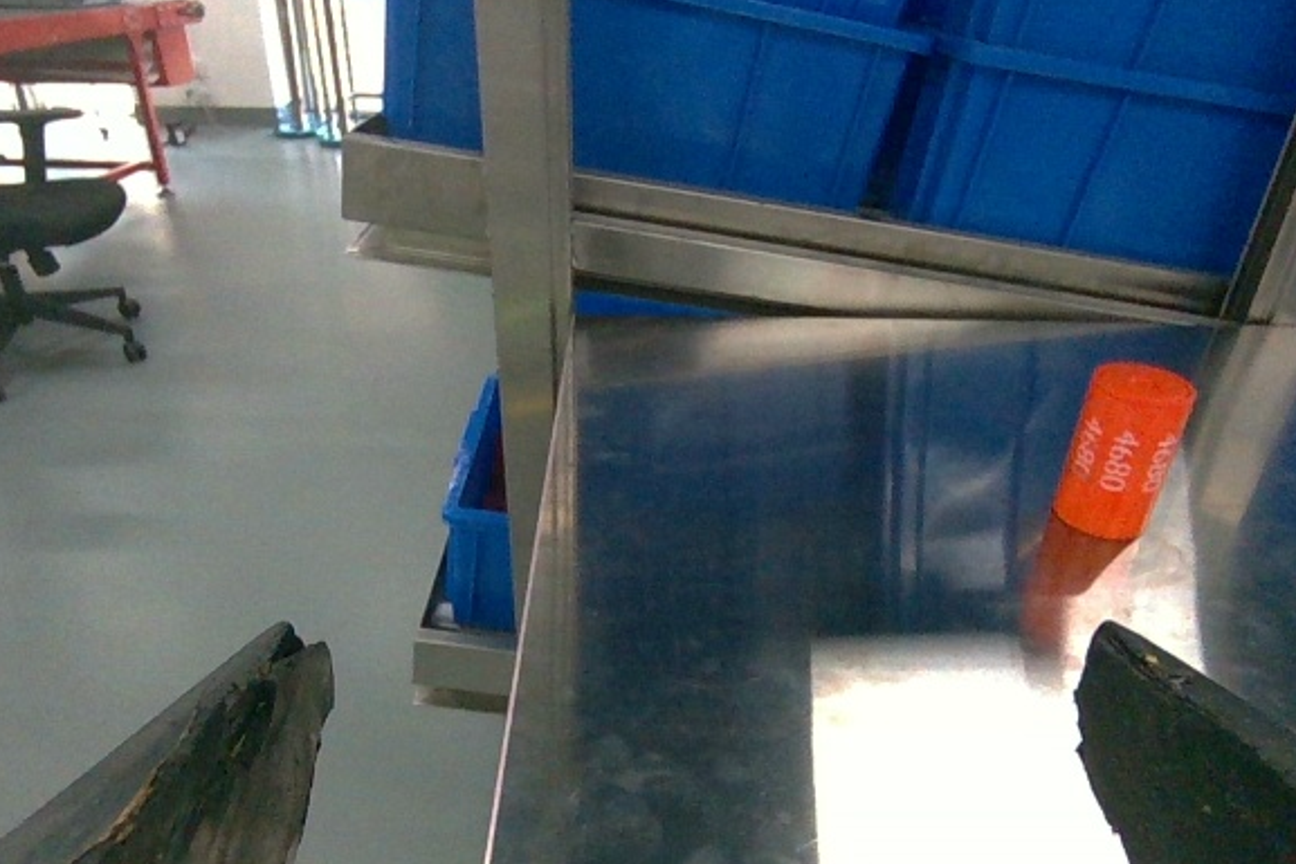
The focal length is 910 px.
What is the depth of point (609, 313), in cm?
79.0
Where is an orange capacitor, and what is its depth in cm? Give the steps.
Position in the image: (1137, 405)
Endpoints: (1095, 536), (1152, 365)
Apparent size = sqrt((1152 - 1095)^2 + (536 - 365)^2) = 180 px
True size ≈ 9.4 cm
Distance = focal length * true size / apparent size = 910 * 9.4 / 180 = 47.5 cm
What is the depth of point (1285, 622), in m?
0.43
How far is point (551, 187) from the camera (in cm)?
69.9
